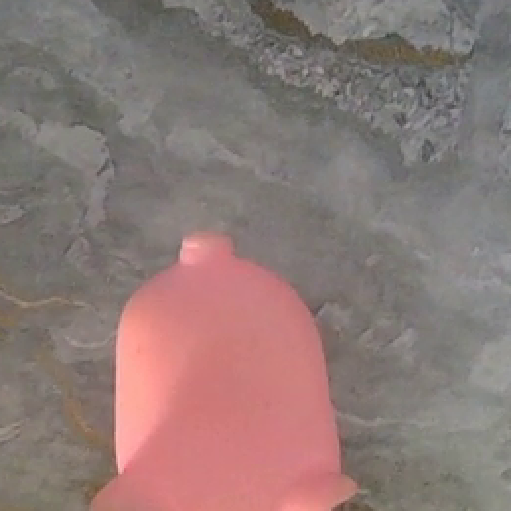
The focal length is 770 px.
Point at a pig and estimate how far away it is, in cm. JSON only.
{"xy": [219, 413], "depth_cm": 9.6}
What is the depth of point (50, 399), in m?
0.12
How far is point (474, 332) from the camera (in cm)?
12.0
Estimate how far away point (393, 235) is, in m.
0.12
